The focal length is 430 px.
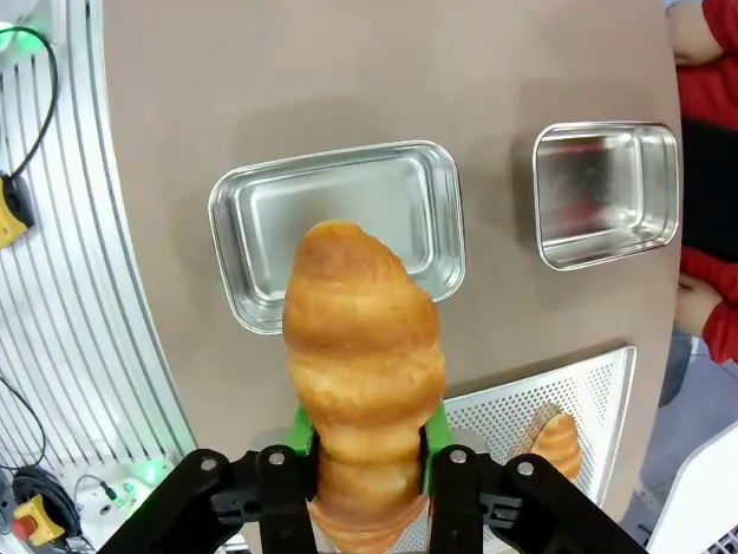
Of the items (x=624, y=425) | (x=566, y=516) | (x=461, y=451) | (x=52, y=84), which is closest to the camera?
(x=566, y=516)

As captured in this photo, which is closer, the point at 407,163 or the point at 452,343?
the point at 407,163

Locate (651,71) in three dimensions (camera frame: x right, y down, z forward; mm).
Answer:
(317, -233, 367)

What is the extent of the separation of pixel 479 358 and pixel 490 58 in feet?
0.963

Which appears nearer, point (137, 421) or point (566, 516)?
point (566, 516)

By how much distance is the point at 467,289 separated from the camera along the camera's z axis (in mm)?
401

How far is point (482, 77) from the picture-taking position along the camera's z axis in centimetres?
34.6

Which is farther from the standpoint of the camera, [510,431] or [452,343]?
[510,431]

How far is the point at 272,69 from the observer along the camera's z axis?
31.8 cm

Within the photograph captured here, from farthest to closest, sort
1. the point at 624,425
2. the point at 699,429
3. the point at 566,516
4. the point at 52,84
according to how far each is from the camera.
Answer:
the point at 699,429
the point at 624,425
the point at 52,84
the point at 566,516

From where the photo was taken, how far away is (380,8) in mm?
316

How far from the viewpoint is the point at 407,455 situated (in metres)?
0.109

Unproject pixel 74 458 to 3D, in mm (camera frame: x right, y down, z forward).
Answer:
(-478, 292, 532)

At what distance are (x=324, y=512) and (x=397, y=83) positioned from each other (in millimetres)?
326

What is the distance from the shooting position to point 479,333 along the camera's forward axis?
0.416 meters

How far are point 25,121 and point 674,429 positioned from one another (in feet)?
7.962

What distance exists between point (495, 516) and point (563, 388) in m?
0.418

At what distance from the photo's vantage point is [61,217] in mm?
439

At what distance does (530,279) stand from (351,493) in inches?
13.74

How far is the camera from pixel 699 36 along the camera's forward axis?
35.9 cm

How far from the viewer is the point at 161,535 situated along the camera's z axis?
0.071 m

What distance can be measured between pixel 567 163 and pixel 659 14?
0.817ft

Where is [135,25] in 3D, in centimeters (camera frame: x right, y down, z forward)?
(-20.1, -21.7, 28.3)
